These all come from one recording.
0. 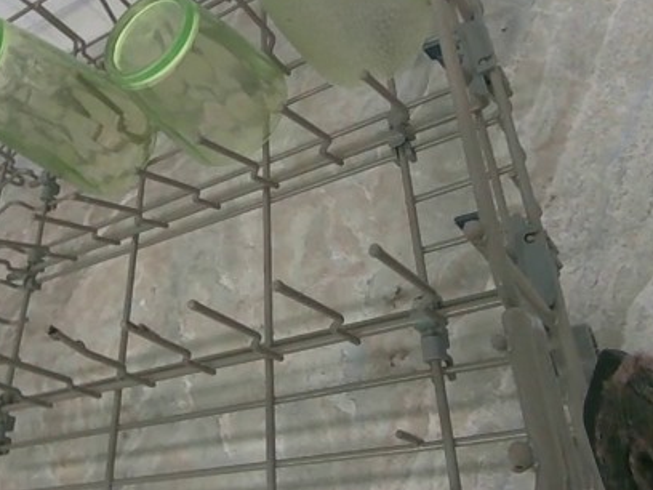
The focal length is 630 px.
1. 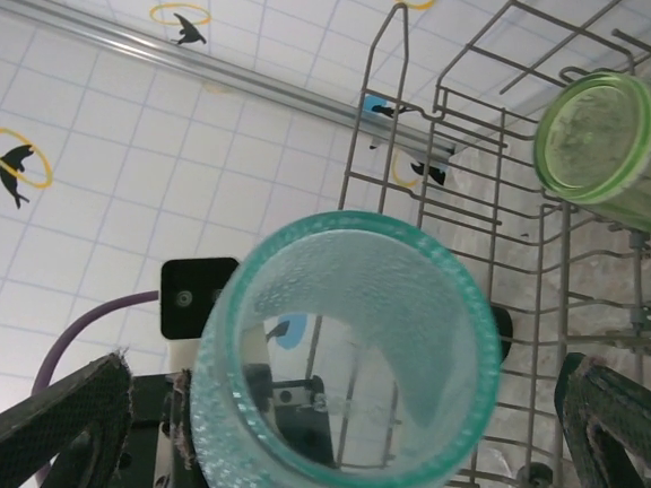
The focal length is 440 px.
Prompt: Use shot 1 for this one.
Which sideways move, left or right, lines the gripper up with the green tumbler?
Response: Right.

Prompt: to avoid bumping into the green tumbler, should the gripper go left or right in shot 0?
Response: Right.

